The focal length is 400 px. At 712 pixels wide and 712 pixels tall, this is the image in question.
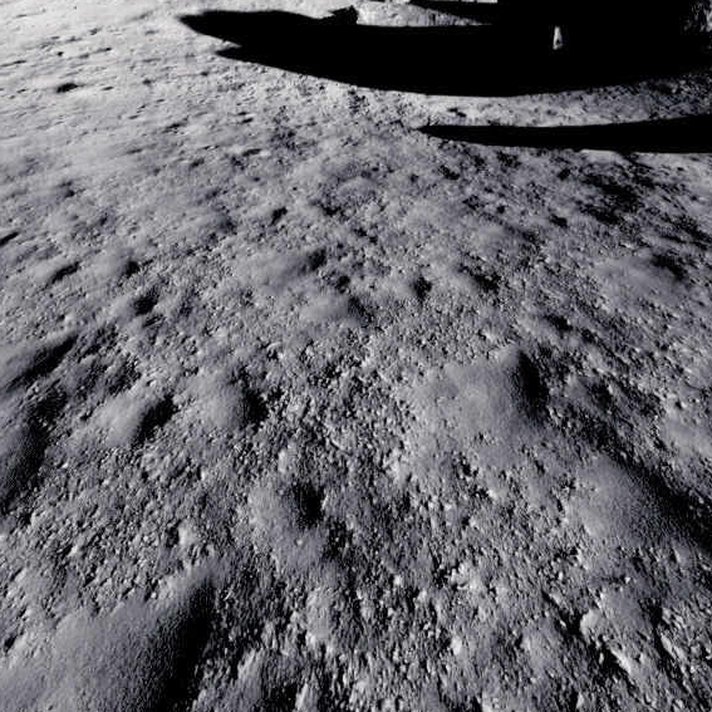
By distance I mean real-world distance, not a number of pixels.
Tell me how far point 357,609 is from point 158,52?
25692 millimetres

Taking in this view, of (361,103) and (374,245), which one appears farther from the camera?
(361,103)

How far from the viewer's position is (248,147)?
1229cm

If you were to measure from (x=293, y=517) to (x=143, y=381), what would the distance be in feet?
8.60

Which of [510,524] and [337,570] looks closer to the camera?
[337,570]

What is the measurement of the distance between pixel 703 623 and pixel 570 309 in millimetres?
3967

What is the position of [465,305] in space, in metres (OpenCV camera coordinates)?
(1.59, -0.72, 5.86)

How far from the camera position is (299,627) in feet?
8.97

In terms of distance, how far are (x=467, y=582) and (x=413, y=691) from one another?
78cm

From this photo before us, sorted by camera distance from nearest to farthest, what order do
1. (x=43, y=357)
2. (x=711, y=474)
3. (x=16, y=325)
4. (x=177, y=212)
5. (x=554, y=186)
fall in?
(x=711, y=474) → (x=43, y=357) → (x=16, y=325) → (x=177, y=212) → (x=554, y=186)

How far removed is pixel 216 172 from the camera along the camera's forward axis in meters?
10.6

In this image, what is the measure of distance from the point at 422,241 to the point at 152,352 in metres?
5.04

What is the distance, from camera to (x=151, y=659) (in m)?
2.63

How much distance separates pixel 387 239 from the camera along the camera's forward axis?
7714 millimetres

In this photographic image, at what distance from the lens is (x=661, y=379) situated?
450 centimetres

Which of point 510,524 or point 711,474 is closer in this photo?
point 510,524

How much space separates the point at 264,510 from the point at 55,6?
3034 centimetres

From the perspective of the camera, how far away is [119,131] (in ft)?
41.4

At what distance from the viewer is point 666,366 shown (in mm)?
4679

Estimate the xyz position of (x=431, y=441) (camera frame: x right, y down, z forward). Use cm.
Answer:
(74, 85, 393)

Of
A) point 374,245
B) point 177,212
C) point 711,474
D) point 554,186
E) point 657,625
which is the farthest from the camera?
point 554,186

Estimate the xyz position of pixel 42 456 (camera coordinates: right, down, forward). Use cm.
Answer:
(-308, 99, 393)

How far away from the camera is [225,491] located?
3575 mm
